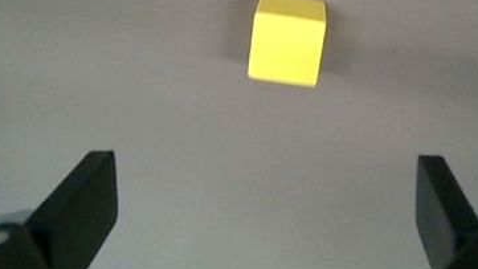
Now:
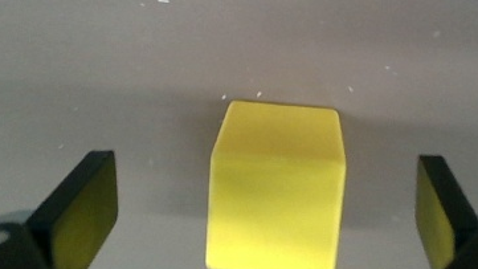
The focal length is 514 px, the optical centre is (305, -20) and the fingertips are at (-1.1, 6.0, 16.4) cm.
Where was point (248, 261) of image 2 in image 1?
[271, 73]
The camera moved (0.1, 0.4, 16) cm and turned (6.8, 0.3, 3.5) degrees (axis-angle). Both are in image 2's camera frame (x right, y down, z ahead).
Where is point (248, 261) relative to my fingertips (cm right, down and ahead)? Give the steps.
Match in image 1: (271, 73)
Lens distortion: small
Corrected for the turn = (271, 73) rotated by (-6.8, -0.3, -3.5) degrees = (275, 140)
Shift in y = 140 - 261 = -121 px
Pixels from centre = 140 - (-20) = 160 px
Depth = (focal length × move down - pixels from centre × move ahead) / shift = (514 × 0.4 - 160 × 16) / (-121) = (205.6 - 2560) / (-121) = -2354.4 / (-121) = 19.5 cm
Right of the camera = (x - centre x) × depth / focal length = (248 - 305) × 19.5 / 514 = -2.2 cm
Down from the camera = (y - centre y) × depth / focal length = (261 - (-20)) × 19.5 / 514 = 10.7 cm
Offset = (right, down, depth) - fingertips = (-2.2, 10.7, 19.5) - (-1.1, 6.0, 16.4) = (-1.1, 4.7, 3.1) cm
Between the fingers? no
